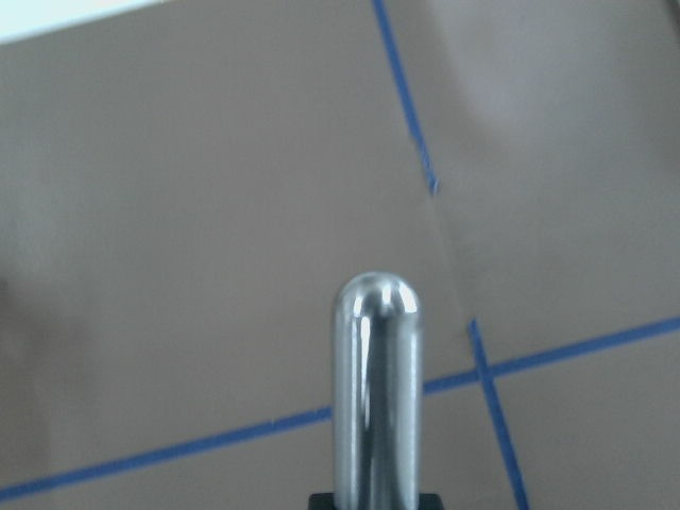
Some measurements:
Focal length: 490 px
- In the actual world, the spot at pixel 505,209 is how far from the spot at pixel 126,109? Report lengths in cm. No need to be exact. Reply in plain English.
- The estimated distance from the spot at pixel 126,109 to the spot at pixel 505,209 is 32 cm.
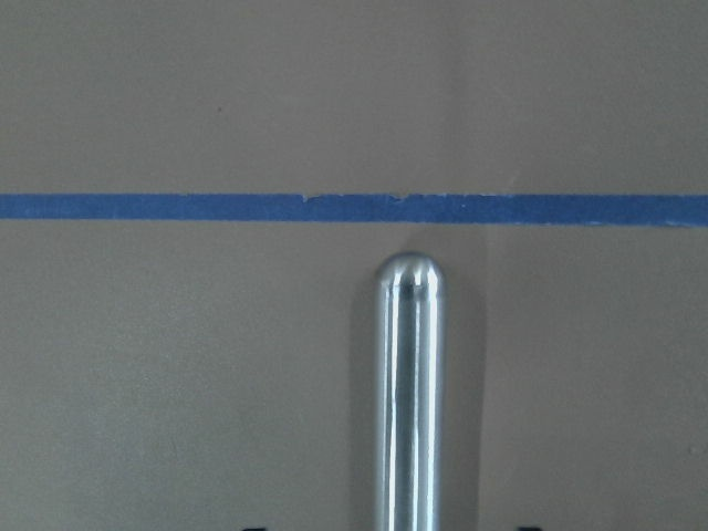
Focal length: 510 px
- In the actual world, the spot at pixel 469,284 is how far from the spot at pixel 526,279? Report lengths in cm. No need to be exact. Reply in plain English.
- The estimated distance from the spot at pixel 526,279 to the spot at pixel 469,284 is 2 cm.
